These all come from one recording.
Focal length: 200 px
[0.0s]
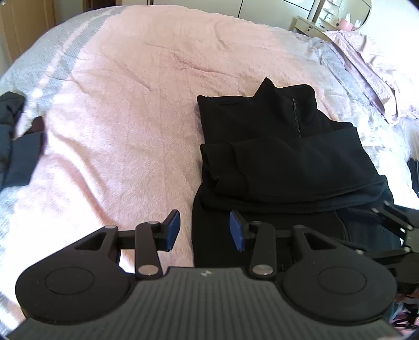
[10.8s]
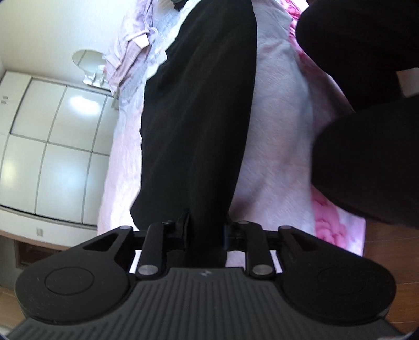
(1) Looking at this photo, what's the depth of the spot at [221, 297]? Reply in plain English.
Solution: Somewhere near 49 mm.
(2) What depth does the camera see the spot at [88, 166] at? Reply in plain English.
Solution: Somewhere near 2014 mm.
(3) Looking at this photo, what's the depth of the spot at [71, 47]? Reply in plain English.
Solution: Roughly 1372 mm.
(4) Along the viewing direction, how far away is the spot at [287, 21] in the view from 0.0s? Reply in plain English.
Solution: The spot at [287, 21] in the view from 0.0s sits about 1531 mm away.
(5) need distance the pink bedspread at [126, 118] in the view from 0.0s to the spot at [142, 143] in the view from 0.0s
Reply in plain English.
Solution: They're about 71 mm apart.
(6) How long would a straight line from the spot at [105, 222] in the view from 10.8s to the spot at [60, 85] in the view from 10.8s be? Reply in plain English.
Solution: It's about 2018 mm.
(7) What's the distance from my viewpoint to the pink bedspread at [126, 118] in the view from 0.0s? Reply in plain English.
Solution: Somewhere near 337 mm.
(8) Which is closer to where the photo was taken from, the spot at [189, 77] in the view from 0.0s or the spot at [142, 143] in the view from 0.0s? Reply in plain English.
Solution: The spot at [142, 143] in the view from 0.0s is the nearer one.
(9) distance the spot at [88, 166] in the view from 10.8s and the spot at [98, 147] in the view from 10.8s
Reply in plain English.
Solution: Approximately 260 mm.
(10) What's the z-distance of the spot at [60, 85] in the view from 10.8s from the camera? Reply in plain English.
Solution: Around 1851 mm.
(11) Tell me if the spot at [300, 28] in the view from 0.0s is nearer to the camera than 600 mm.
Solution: No
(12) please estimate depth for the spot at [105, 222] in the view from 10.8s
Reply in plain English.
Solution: It's about 1061 mm away.
